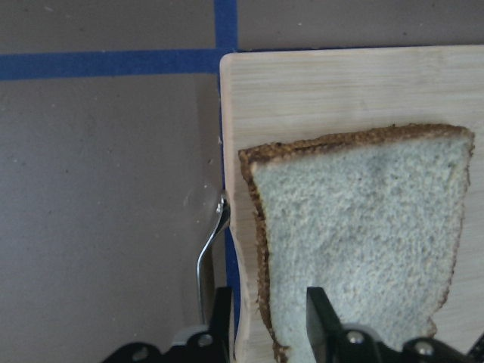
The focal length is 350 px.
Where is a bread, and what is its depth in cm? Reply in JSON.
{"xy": [363, 242], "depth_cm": 16.8}
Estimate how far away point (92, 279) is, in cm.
17.6
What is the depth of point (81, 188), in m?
0.16
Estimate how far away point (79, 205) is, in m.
0.16
